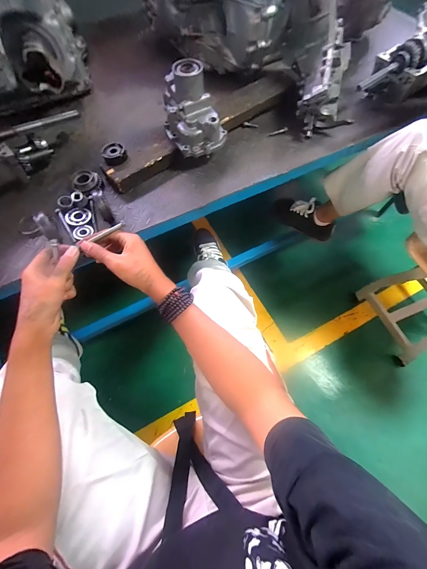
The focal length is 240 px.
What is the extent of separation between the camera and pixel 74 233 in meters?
0.543

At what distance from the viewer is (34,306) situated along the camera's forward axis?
0.351 meters

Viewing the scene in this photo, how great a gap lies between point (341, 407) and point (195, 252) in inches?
35.55

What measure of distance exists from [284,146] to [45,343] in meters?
0.745

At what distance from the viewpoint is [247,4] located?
0.624 meters

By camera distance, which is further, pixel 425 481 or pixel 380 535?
pixel 425 481

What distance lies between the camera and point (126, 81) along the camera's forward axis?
96.6cm

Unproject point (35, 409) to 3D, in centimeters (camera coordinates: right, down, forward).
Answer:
(-26.3, 18.5, 35.9)

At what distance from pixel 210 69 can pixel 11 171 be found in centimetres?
70.6

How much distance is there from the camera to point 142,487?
42.1 cm

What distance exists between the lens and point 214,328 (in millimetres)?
393

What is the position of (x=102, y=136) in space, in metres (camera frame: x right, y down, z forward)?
(-0.350, -0.465, 0.765)

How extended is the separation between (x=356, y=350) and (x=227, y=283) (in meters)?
0.902

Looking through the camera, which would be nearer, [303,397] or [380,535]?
[380,535]

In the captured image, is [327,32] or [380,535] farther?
[327,32]

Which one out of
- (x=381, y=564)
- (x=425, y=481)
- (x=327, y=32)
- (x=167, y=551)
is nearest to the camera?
(x=381, y=564)

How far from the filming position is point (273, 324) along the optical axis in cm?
118.2

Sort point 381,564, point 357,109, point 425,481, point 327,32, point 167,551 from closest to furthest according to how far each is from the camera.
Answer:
1. point 381,564
2. point 167,551
3. point 327,32
4. point 357,109
5. point 425,481

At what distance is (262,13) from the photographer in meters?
0.621

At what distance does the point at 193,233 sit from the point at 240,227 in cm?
35.2

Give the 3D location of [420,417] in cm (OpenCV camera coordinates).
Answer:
(89.1, 57.2, 104.4)

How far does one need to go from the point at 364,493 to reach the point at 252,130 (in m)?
0.814

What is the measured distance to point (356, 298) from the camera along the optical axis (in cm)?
120.1
